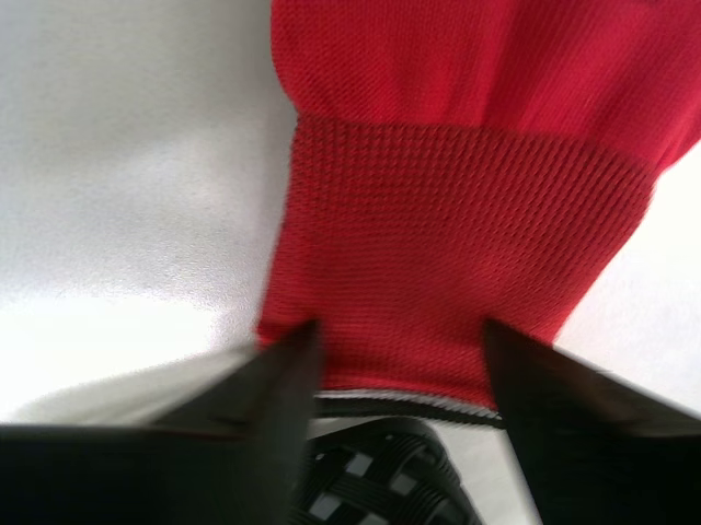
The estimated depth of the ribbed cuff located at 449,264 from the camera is 11.6 centimeters.
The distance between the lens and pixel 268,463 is 6.0 centimeters.
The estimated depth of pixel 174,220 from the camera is 10.9 centimeters.
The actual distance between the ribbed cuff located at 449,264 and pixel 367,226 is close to 2.5 centimeters.
